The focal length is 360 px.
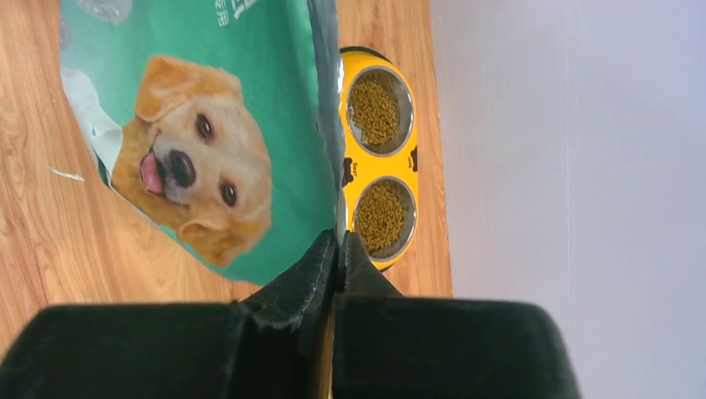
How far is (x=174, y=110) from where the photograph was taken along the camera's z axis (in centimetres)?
18.8

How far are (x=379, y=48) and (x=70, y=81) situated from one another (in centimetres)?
47.2

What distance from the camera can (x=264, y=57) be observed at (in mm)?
160

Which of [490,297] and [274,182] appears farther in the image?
[490,297]

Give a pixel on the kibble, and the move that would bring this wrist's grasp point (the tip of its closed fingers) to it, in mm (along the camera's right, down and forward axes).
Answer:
(379, 214), offset (56, 11, 446)

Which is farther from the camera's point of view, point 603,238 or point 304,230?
point 603,238

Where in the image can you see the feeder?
(350,173)

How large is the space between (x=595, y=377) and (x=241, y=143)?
2.229ft

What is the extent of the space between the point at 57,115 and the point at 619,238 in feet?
2.324

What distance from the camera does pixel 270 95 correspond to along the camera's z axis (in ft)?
0.534

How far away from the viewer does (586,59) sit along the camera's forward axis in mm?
486

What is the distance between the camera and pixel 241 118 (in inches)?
6.81

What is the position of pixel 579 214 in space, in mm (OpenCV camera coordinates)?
(349, 25, 538)

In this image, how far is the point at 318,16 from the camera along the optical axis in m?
0.125

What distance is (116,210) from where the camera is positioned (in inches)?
15.47

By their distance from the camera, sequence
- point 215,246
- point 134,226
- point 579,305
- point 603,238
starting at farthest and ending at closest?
point 579,305
point 603,238
point 134,226
point 215,246

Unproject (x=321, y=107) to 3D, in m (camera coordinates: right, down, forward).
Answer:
(-0.011, -0.034, 0.137)

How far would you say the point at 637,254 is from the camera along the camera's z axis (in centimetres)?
49.0

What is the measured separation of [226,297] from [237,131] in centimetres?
36.0
